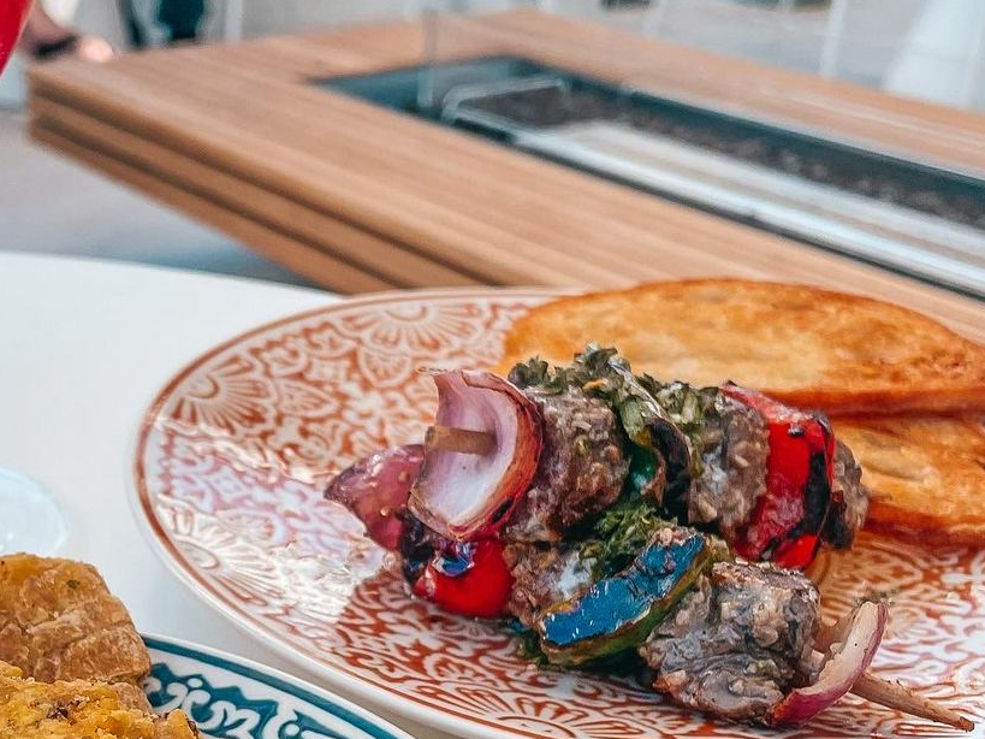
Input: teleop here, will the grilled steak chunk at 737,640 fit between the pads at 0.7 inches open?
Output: no
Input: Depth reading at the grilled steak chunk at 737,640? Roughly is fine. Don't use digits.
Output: twenty inches
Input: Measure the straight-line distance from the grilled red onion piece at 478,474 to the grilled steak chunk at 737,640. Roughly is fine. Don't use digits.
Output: three inches
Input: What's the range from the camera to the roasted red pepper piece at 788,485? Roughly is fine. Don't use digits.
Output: twenty-two inches
